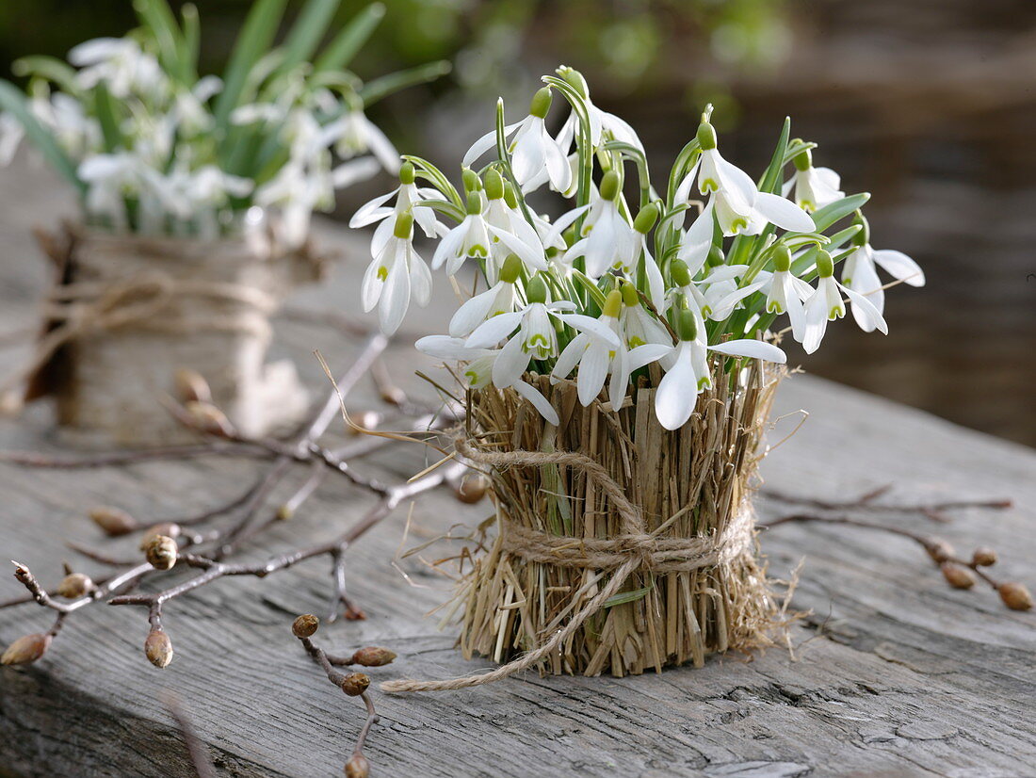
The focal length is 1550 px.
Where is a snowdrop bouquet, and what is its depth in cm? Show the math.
Location: (624, 258)
Edges: (372, 246), (919, 270)
Size in pixels = √((919 − 372)² + (270 − 246)²) = 548 px
True size ≈ 15.0 cm
Distance = focal length × true size / size in pixels = 1550 × 15.0 / 548 = 42.4 cm
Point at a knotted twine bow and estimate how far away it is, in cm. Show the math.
Location: (590, 552)
Edges: (381, 686), (748, 511)
Size in pixels = √((748 − 381)² + (686 − 511)²) = 407 px
True size ≈ 11.7 cm
Distance = focal length × true size / size in pixels = 1550 × 11.7 / 407 = 44.6 cm
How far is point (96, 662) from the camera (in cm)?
49.5
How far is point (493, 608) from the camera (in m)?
0.470
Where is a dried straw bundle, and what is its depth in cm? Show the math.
Location: (590, 530)
Edges: (463, 614), (758, 456)
Size in pixels = √((758 − 463)² + (614 − 456)²) = 335 px
True size ≈ 9.8 cm
Distance = focal length × true size / size in pixels = 1550 × 9.8 / 335 = 45.3 cm
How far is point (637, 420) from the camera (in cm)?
43.8
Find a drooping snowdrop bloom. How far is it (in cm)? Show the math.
Location: (738, 194)
Edges: (695, 163), (811, 231)
Size in pixels = √((811 − 695)² + (231 − 163)²) = 134 px
True size ≈ 3.6 cm
Distance = focal length × true size / size in pixels = 1550 × 3.6 / 134 = 41.6 cm
